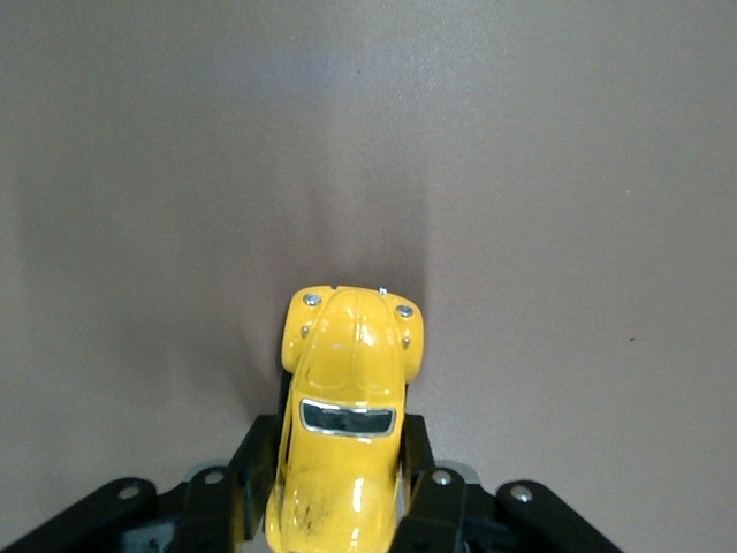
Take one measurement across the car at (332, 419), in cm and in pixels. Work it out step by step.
Physical size ≈ 3.7 cm
Endpoints: (283, 415), (401, 427)
Apparent size = √((401 − 283)² + (427 − 415)²) = 119 px
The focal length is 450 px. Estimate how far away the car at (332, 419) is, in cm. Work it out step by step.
Distance = focal length × physical size / apparent size = 450 × 3.7 / 119 = 14.0 cm
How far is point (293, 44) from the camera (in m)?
0.149
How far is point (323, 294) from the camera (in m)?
0.148
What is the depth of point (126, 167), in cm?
14.8
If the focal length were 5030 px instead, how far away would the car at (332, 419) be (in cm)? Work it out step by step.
Distance = focal length × physical size / apparent size = 5030 × 3.7 / 119 = 156.4 cm
